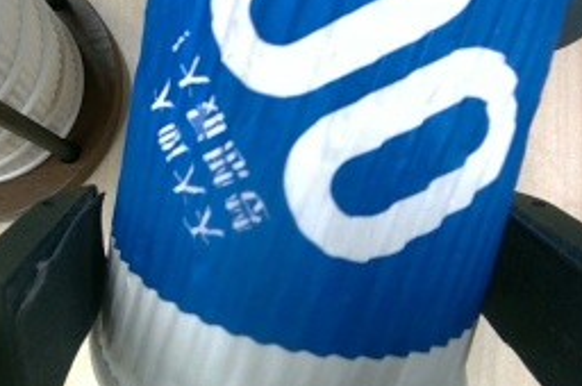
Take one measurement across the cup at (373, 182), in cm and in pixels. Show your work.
Physical span ~ 4.9 cm
Endpoints: (129, 143), (508, 204)
Apparent span = sqrt((508 - 129)**2 + (204 - 143)**2) = 384 px
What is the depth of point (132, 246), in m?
0.067
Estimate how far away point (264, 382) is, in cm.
6.1
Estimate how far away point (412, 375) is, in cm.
6.4
